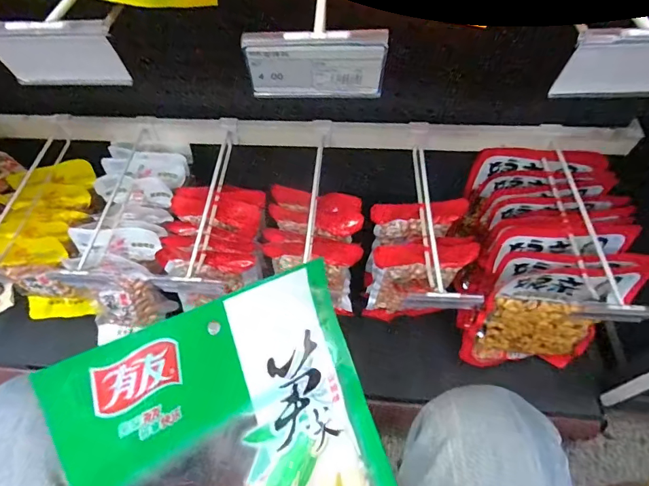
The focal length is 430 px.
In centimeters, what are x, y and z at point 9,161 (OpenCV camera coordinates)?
(-52.5, -13.5, 66.0)

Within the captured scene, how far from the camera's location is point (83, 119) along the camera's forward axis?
659 millimetres

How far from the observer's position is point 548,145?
0.648m

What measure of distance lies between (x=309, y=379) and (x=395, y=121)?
1.583 ft

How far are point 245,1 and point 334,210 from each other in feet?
0.977

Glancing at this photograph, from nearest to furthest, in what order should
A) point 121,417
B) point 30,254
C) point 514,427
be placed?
point 121,417, point 514,427, point 30,254

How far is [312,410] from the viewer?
267mm

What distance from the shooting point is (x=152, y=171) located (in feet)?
2.091

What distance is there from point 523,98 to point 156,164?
0.545 m

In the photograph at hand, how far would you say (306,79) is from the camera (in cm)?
26.2

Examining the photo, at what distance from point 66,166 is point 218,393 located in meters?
0.585

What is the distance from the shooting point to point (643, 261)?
1.863ft

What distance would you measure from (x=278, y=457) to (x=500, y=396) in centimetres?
22.9

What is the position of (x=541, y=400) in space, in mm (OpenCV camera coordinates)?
(354, 261, 743)

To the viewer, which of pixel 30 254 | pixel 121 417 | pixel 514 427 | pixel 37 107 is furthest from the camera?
pixel 37 107

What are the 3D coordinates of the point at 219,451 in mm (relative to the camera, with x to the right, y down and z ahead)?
(-57, 112, 225)

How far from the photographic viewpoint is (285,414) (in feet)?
0.837

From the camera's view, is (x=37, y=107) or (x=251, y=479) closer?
(x=251, y=479)

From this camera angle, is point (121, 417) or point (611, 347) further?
point (611, 347)

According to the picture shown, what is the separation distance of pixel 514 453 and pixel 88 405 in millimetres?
308

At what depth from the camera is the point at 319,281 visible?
0.909ft

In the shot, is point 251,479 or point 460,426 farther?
point 460,426

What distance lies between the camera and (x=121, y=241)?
1.871 feet
